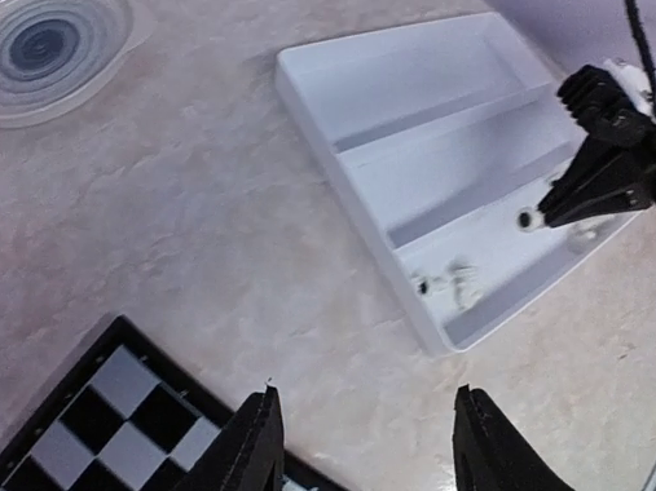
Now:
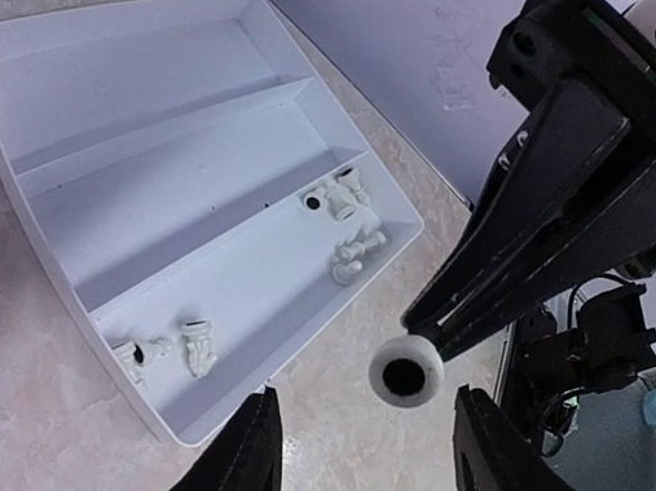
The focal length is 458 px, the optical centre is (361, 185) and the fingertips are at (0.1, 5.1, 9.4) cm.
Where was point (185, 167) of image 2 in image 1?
[455, 154]
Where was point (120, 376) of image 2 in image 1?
[412, 299]
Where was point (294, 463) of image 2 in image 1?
[528, 390]
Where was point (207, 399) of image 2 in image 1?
[470, 327]
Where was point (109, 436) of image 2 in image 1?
[391, 347]
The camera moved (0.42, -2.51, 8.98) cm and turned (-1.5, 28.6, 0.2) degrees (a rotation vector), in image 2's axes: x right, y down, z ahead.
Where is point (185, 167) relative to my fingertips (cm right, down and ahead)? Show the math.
Match in image 1: (455, 154)
Lens distortion: too large to triangulate
Depth by eye ≈ 29.7 cm
Right of the camera ≈ -12.0 cm
Down from the camera ≈ -1.3 cm
Offset = (right, down, depth) − fingertips = (-12.0, -1.3, 29.7) − (0.1, 5.1, 9.4) = (-12.1, -6.4, 20.3) cm
If I closed now, would that point be between the fingertips? no
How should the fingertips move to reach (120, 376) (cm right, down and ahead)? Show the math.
Match in image 1: (412, 299)
Lens distortion: too large to triangulate
Depth by eye ≈ 18.7 cm
Right of the camera ≈ -11.6 cm
Down from the camera ≈ 9.2 cm
Offset = (right, down, depth) − fingertips = (-11.6, 9.2, 18.7) − (0.1, 5.1, 9.4) = (-11.7, 4.1, 9.3) cm
If I closed now, would that point be between the fingertips? no
